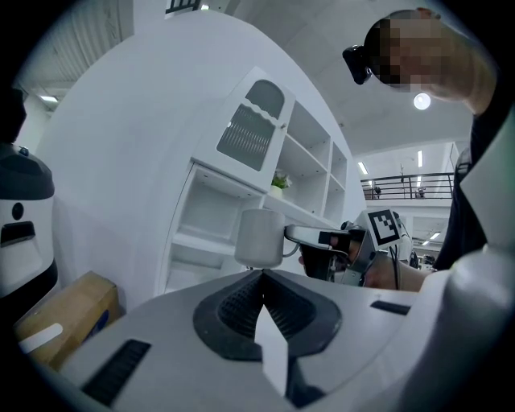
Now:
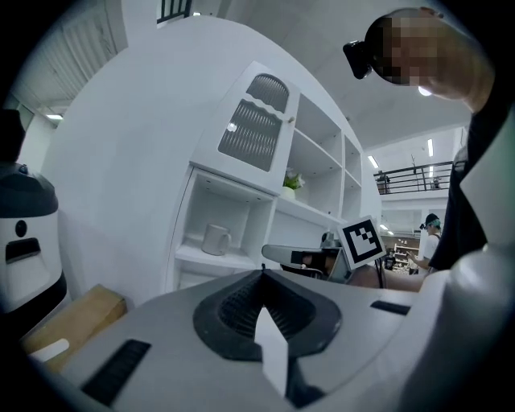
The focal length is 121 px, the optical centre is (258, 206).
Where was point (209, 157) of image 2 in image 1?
[208, 154]
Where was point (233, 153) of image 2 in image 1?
[230, 152]
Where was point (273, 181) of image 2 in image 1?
[263, 180]
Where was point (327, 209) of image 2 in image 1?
[311, 209]
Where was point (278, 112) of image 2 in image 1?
[272, 118]
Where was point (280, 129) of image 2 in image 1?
[273, 133]
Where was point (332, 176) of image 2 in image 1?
[318, 179]
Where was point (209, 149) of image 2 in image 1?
[209, 147]
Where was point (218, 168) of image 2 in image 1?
[216, 165]
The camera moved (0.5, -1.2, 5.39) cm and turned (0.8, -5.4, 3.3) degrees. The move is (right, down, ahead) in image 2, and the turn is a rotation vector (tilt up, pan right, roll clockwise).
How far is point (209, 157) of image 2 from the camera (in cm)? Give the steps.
Same point in image 1: (208, 154)
Lens distortion: small
Without the rotation = (208, 154) rotated by (-0.8, 5.4, -3.3) degrees = (218, 160)
Disparity in x = 218 - 209 = 9 px, too small to triangulate
Depth by eye ~ 31.4 cm
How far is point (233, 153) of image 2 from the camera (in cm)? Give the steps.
Same point in image 1: (230, 152)
Lens distortion: small
Without the rotation = (230, 152) rotated by (-0.8, 5.4, -3.3) degrees = (239, 156)
Disparity in x = 239 - 233 = 6 px, too small to triangulate
Depth by eye ~ 34.9 cm
